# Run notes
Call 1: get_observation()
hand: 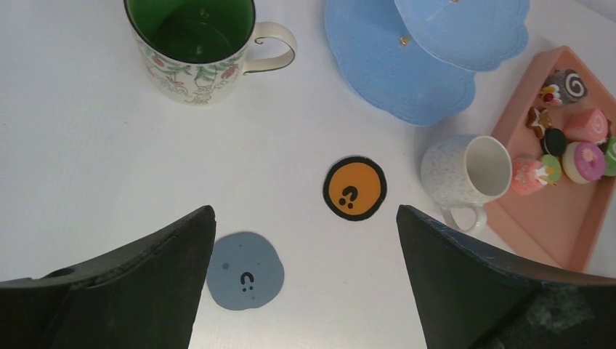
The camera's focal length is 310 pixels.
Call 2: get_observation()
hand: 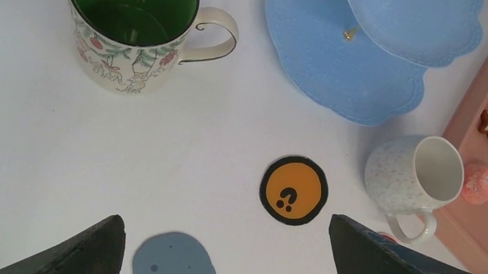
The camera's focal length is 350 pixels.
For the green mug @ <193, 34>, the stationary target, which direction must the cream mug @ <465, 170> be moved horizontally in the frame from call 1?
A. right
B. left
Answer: B
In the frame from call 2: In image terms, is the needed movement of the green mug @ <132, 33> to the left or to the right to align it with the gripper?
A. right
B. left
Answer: A
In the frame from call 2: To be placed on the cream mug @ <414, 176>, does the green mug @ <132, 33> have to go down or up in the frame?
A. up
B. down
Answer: B
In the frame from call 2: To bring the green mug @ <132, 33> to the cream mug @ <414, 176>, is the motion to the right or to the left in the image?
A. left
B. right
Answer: B
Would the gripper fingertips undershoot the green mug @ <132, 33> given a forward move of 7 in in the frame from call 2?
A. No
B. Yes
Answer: B
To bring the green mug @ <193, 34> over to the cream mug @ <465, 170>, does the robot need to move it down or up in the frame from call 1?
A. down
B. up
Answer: A
